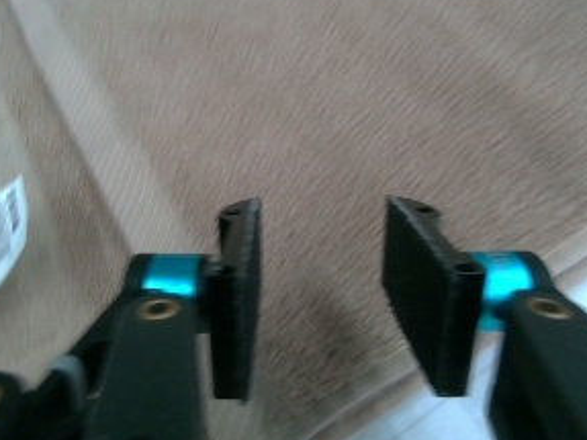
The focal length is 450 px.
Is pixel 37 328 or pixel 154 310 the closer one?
pixel 154 310

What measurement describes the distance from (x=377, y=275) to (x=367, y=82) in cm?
7.6

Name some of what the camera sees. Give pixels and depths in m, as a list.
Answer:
- towel [459, 86]: 0.165 m

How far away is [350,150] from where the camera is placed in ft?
0.507

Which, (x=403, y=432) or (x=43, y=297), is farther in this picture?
(x=43, y=297)

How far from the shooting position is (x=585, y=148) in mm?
149

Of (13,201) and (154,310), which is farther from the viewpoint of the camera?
(13,201)

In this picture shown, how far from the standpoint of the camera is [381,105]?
16.3 centimetres

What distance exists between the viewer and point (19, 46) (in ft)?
0.640

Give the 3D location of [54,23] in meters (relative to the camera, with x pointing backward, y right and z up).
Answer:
(-0.200, -0.111, 0.091)

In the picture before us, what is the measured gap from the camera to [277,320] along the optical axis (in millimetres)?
130

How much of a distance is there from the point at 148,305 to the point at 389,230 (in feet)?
0.185

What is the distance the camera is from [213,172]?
0.510 feet

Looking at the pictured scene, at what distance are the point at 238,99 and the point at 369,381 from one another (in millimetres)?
110

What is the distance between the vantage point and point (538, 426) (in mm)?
62

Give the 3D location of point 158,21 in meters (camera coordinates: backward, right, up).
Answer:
(-0.194, -0.060, 0.088)

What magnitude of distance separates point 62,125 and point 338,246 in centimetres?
11.9

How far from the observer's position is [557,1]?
0.180 meters
